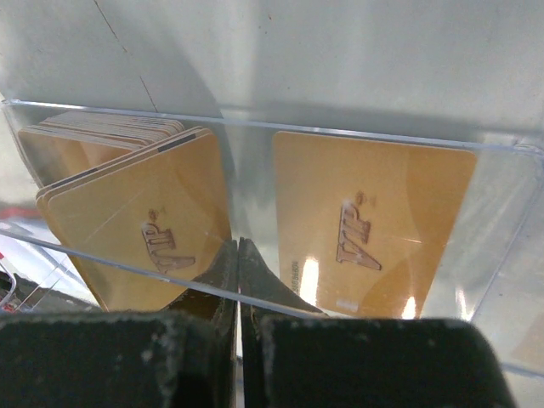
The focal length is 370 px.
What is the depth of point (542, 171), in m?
0.090
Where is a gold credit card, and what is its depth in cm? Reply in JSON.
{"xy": [371, 195], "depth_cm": 11.1}
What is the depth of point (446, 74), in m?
0.081
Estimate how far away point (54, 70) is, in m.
0.129
